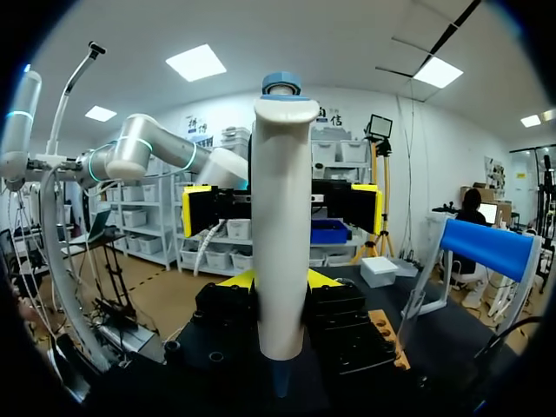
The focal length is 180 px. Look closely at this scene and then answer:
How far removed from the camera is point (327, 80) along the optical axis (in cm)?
209.2

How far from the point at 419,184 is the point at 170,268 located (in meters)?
3.881

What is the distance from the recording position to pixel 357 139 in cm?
225.9

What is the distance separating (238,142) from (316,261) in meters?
1.556

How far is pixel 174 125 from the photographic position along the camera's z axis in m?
2.566

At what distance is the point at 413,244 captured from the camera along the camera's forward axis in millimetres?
2238

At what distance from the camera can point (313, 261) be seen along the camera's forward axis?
191.7 cm

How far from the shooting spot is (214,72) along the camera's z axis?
178.6 centimetres

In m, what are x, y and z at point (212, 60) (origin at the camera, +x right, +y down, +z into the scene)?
(-0.800, -1.647, 1.531)

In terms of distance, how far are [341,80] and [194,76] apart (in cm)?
200.9

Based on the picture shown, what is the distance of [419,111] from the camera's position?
2096 millimetres

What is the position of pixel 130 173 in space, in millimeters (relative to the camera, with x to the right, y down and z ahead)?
(-401, -78, 360)

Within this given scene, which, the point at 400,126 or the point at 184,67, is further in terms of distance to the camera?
the point at 400,126

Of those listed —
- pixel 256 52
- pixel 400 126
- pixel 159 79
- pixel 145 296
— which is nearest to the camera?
pixel 145 296

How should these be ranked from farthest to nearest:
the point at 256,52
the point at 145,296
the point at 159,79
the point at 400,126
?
the point at 400,126 → the point at 159,79 → the point at 256,52 → the point at 145,296

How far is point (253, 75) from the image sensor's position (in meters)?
1.999

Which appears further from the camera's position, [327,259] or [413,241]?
[413,241]

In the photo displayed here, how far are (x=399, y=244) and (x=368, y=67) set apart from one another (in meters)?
2.489

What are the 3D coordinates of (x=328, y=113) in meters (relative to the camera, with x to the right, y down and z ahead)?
(0.657, -1.247, 2.284)

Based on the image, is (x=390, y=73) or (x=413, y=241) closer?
(x=390, y=73)

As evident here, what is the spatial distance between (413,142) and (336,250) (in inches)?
79.43

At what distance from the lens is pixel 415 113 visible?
6.919 ft

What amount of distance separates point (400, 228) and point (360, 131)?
1.505 meters
